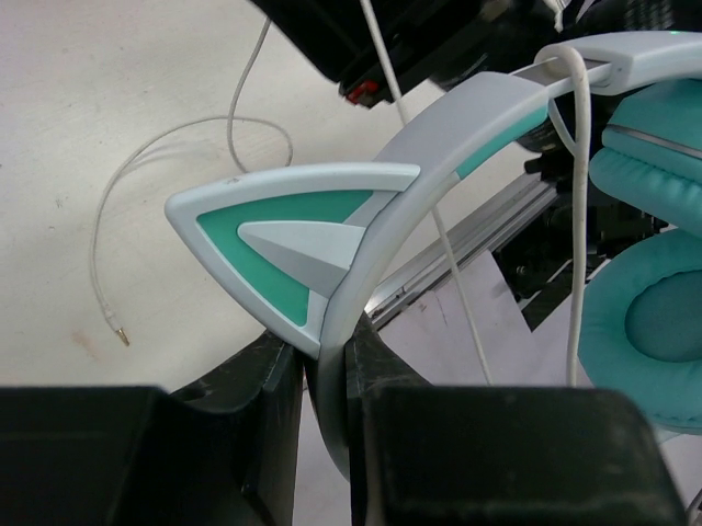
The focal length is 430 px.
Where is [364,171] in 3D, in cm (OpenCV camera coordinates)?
(0.4, -2.0, 8.8)

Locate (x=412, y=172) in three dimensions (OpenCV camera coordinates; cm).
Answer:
(1.5, -2.0, 9.0)

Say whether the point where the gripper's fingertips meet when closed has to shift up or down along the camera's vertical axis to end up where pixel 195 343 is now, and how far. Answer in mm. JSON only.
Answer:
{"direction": "down", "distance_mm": 47}

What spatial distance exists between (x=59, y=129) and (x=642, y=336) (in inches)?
15.65

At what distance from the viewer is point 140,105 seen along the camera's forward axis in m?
0.354

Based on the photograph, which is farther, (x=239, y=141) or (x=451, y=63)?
(x=239, y=141)

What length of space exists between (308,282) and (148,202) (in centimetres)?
29.7

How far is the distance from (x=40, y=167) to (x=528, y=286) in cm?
49.1

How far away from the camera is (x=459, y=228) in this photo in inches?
18.70

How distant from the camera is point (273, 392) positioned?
7.5cm

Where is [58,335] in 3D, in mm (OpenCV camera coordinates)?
(-212, 51, 317)

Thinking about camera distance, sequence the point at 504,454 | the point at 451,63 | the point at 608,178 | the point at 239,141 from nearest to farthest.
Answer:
the point at 504,454 < the point at 608,178 < the point at 451,63 < the point at 239,141

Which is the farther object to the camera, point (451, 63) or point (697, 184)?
point (451, 63)

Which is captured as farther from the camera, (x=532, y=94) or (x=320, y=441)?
(x=532, y=94)

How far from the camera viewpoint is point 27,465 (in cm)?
3.1

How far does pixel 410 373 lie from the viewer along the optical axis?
8.8cm

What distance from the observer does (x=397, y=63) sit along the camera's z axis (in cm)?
20.0

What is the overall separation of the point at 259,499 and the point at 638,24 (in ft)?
0.745

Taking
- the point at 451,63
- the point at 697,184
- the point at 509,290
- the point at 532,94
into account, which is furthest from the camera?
the point at 509,290

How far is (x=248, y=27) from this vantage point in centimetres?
39.7

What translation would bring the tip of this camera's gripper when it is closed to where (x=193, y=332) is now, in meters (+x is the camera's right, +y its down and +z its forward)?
(-0.118, 0.037, 0.207)

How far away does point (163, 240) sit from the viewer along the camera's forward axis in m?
0.353

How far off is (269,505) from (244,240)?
5.1 cm

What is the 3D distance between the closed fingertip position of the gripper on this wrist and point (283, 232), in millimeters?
62

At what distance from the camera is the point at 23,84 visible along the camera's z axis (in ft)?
1.055

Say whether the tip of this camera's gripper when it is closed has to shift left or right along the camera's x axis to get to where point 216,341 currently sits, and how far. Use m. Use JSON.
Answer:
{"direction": "left", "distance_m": 0.101}

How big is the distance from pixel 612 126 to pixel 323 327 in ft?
0.352
